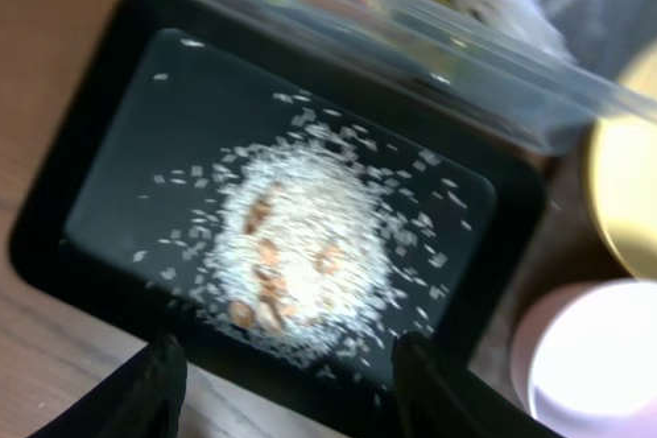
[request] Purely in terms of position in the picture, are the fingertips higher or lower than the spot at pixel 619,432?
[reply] higher
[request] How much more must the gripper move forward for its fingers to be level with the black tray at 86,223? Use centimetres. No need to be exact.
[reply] 17
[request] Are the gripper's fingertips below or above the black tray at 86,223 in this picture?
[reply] below
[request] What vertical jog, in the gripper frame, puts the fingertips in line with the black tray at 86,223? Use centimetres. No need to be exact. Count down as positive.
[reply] 6
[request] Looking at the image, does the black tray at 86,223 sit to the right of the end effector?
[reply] no
